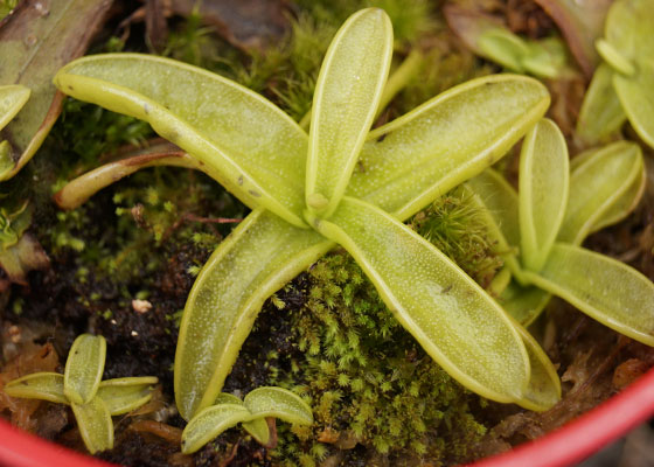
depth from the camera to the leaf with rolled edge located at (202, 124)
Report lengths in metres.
It's 0.083 metres away.
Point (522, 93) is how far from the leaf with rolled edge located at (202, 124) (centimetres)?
Straight line: 3.2 centimetres.
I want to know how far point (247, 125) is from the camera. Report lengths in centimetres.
The camera is 8.3 centimetres from point (247, 125).
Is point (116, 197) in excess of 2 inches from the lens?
yes
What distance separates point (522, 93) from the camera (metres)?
That's 0.086 metres.
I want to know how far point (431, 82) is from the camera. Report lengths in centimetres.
It's about 9.8 centimetres away.
